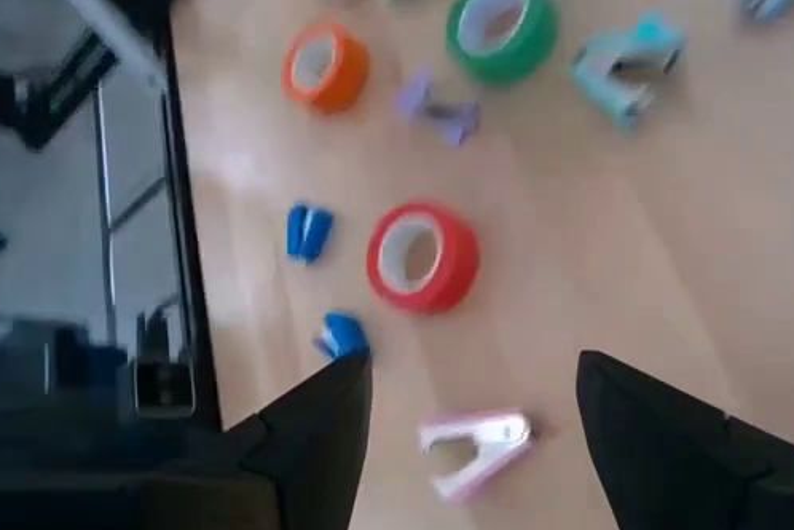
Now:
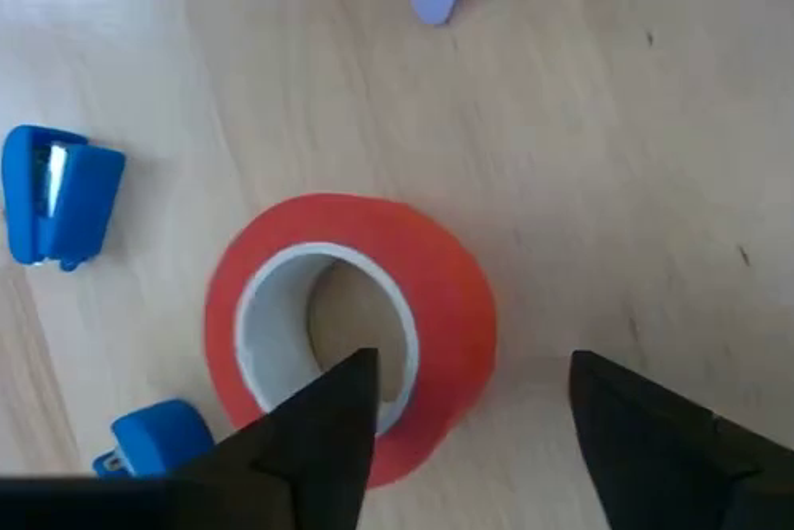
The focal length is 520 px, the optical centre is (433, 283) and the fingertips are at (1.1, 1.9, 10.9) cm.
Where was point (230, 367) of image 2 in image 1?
[375, 272]
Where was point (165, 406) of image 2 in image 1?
[340, 317]
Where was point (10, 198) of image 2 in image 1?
[290, 230]
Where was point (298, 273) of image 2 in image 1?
[403, 235]
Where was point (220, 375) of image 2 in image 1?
[372, 276]
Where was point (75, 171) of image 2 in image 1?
[314, 221]
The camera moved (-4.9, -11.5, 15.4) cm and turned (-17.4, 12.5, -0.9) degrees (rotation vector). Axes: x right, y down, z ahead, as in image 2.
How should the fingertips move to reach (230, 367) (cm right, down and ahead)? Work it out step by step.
In image 1: (375, 272)
Lens distortion: small
Corrected for the turn = (375, 272) rotated by (17.4, -12.5, 0.9) degrees = (249, 100)
Disparity in y = 100 - 367 = -267 px
Pixels from centre = 100 - 283 = -183 px
Depth = (focal length * move down - pixels from centre * move ahead) / disparity = (520 * (-11.5) - (-183) * 15.4) / (-267) = (-5980 - (-2818.2)) / (-267) = -3161.8 / (-267) = 11.8 cm
Right of the camera = (x - centre x) * depth / focal length = (230 - 433) * 11.8 / 520 = -4.6 cm
Down from the camera = (y - centre y) * depth / focal length = (367 - 283) * 11.8 / 520 = 1.9 cm
From the fingertips = (right, down, depth) - fingertips = (-4.6, 1.9, 11.8) - (1.1, 1.9, 10.9) = (-5.7, 0.0, 0.9) cm
If I closed now, would that point be between the fingertips? no
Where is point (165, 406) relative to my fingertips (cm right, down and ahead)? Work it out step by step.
In image 1: (340, 317)
Lens distortion: small
Corrected for the turn = (340, 317) rotated by (17.4, -12.5, 0.9) degrees = (211, 150)
Disparity in y = 150 - 406 = -256 px
Pixels from centre = 150 - 283 = -133 px
Depth = (focal length * move down - pixels from centre * move ahead) / disparity = (520 * (-11.5) - (-133) * 15.4) / (-256) = (-5980 - (-2048.2)) / (-256) = -3931.8 / (-256) = 15.4 cm
Right of the camera = (x - centre x) * depth / focal length = (165 - 433) * 15.4 / 520 = -7.9 cm
Down from the camera = (y - centre y) * depth / focal length = (406 - 283) * 15.4 / 520 = 3.6 cm
From the fingertips = (right, down, depth) - fingertips = (-7.9, 3.6, 15.4) - (1.1, 1.9, 10.9) = (-9.0, 1.7, 4.5) cm
If I closed now, would that point be between the fingertips? no
